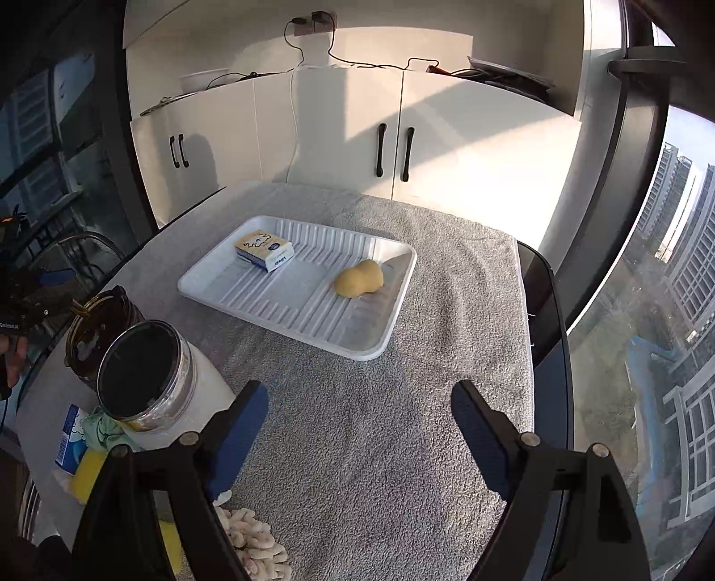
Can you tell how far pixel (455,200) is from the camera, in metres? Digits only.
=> 0.561
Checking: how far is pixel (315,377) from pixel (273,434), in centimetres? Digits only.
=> 7.1
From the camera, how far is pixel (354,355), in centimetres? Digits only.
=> 24.1
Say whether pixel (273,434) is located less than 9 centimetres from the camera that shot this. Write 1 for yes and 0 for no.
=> 0
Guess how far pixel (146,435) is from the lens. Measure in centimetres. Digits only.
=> 11.7
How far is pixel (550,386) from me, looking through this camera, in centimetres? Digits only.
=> 26.0
